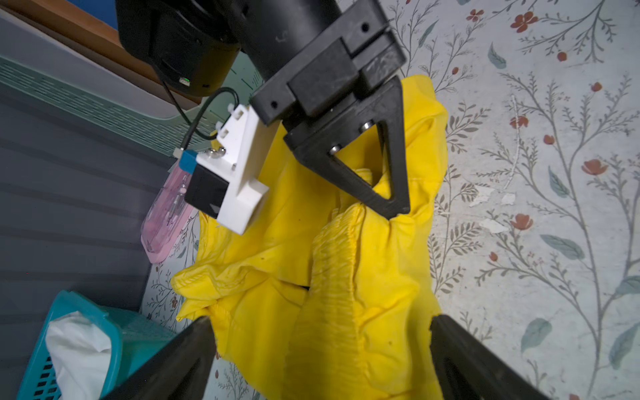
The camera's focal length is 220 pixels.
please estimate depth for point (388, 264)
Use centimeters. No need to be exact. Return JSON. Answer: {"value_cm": 13}
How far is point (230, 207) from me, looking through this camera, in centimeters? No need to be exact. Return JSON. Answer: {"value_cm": 15}
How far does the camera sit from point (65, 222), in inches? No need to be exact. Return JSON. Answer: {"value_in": 14}
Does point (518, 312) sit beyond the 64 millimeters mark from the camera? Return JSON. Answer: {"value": true}
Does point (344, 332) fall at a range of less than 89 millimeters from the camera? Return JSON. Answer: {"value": false}
